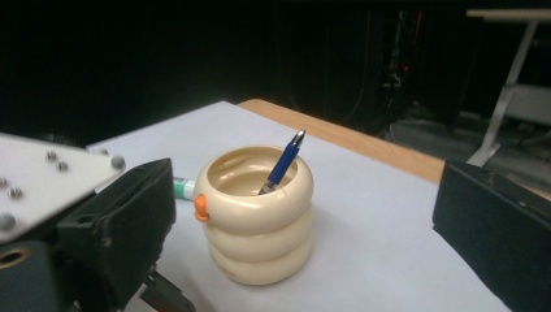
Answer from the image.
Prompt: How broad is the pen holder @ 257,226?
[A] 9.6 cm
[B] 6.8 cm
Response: A

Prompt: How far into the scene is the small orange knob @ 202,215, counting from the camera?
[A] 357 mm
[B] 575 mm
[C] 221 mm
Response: C

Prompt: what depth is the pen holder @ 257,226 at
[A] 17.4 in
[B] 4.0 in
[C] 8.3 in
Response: C

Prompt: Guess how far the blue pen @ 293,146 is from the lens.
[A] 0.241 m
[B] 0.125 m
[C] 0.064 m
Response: A

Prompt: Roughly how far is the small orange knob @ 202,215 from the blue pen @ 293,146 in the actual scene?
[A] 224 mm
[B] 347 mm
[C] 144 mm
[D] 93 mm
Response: D

